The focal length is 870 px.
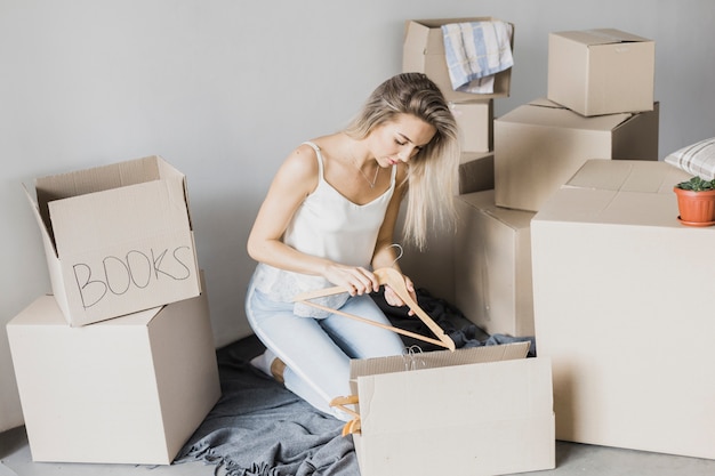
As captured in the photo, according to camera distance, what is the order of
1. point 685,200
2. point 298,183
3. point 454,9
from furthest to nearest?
point 454,9
point 298,183
point 685,200

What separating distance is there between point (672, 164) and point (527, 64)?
1.25m

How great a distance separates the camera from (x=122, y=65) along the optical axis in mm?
2207

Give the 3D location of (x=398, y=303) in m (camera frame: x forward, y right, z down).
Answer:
(2.00, 0.09, 0.15)

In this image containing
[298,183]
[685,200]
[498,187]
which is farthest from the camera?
[498,187]

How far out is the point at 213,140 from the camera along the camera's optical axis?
2.44 metres

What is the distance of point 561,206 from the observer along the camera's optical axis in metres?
1.87

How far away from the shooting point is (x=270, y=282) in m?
2.15

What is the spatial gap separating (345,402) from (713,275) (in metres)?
0.77

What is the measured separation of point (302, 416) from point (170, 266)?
52cm

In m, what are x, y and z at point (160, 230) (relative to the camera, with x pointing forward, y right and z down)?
(1.91, -0.43, -0.02)

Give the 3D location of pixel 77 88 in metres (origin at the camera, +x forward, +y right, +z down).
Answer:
(2.14, -0.69, -0.37)

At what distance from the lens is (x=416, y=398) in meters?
1.75

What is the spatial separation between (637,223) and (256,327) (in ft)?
3.13

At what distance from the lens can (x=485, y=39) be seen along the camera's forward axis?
263cm

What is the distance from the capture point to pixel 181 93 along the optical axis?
2344 millimetres

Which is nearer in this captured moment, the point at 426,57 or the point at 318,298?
the point at 318,298

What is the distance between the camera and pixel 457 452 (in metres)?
1.79

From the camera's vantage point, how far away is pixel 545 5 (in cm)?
316

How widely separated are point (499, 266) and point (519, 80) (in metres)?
1.06

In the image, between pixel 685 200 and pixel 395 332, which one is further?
pixel 395 332

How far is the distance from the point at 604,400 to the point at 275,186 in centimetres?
87

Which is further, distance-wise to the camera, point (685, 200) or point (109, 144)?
point (109, 144)
